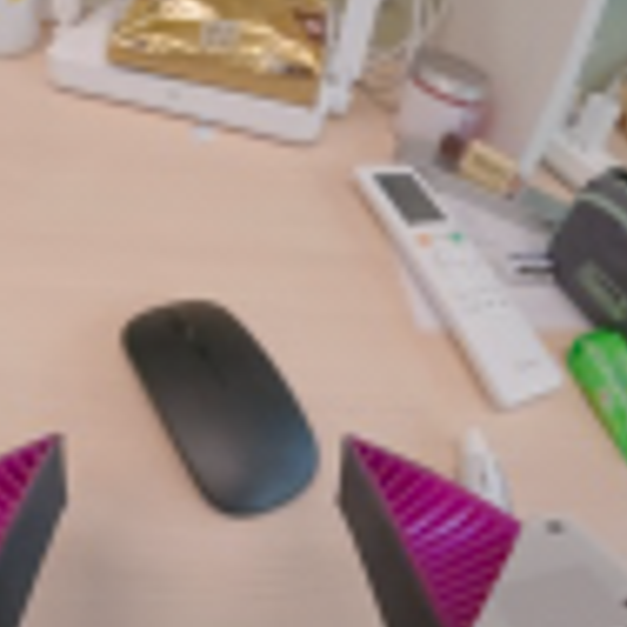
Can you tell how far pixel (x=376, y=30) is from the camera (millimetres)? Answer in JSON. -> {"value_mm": 581}
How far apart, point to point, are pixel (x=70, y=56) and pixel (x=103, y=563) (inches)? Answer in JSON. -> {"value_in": 14.1}
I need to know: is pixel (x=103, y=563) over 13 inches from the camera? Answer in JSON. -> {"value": false}
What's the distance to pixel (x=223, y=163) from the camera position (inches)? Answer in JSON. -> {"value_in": 15.3}
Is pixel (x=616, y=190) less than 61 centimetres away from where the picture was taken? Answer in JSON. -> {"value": true}
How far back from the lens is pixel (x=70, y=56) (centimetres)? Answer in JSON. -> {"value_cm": 38.1}
